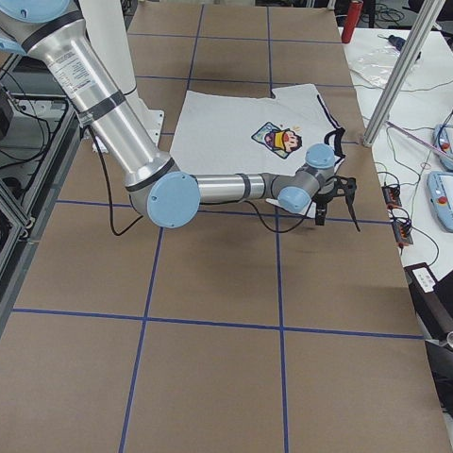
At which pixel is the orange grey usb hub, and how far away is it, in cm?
(392, 195), 137.9 cm
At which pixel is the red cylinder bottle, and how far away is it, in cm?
(353, 15), 198.2 cm
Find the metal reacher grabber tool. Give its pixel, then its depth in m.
(429, 145), 1.558 m
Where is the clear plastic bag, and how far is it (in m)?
(377, 65), 1.971 m
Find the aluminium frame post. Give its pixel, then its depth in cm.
(405, 67), 114.0 cm
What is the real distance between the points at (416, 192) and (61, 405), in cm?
146.6
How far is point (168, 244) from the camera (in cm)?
116.6
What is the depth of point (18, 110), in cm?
264.9
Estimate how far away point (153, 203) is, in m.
0.67
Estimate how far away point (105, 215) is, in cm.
123.9
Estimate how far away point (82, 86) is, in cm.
59.9
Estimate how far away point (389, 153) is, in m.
1.56
